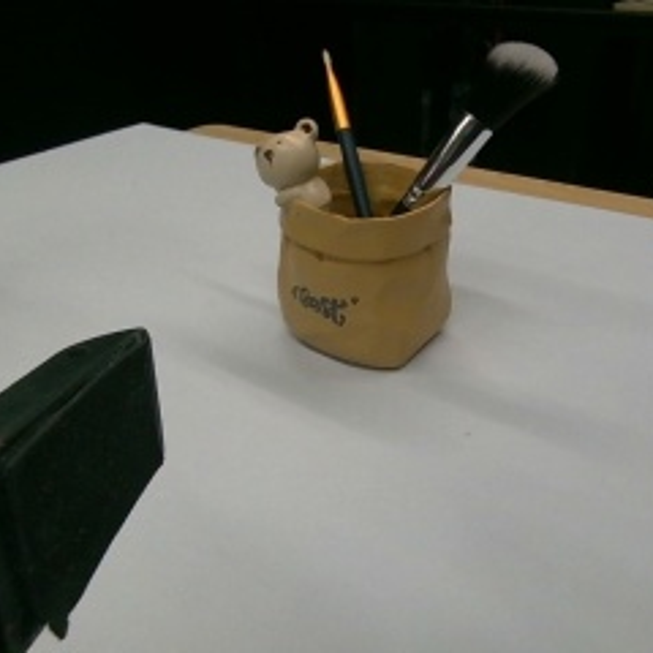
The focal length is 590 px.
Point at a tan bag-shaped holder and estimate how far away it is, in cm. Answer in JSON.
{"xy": [363, 284], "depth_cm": 25.1}
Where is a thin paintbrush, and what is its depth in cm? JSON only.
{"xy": [352, 164], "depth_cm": 28.5}
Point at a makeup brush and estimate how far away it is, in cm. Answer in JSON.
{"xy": [521, 69], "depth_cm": 22.9}
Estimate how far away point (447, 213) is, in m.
0.259
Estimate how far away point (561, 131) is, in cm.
166.4
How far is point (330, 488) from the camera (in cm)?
21.9
